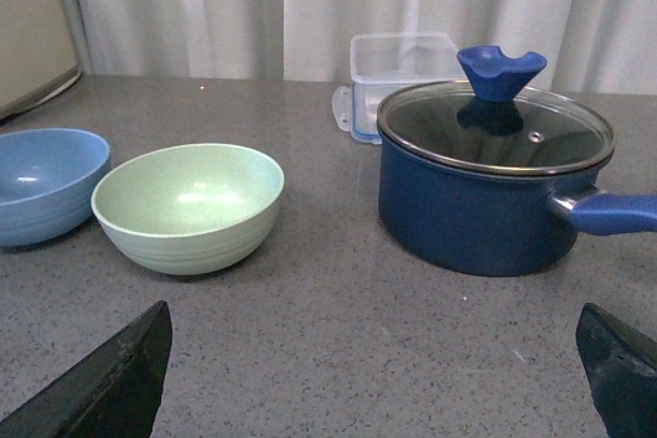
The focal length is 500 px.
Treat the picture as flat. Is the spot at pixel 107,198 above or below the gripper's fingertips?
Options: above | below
above
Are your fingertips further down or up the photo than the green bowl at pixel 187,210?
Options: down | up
down
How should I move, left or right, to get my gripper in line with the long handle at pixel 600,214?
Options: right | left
right
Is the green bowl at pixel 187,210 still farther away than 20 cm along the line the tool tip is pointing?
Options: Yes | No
Yes
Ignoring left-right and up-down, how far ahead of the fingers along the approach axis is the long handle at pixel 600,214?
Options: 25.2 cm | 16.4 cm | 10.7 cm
16.4 cm
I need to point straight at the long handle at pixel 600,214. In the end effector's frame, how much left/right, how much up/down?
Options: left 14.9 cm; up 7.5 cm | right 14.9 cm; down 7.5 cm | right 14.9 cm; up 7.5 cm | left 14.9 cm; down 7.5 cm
right 14.9 cm; down 7.5 cm
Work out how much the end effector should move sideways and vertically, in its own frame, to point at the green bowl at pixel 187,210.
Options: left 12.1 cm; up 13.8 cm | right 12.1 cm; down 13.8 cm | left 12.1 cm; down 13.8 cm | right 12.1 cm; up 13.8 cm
left 12.1 cm; down 13.8 cm
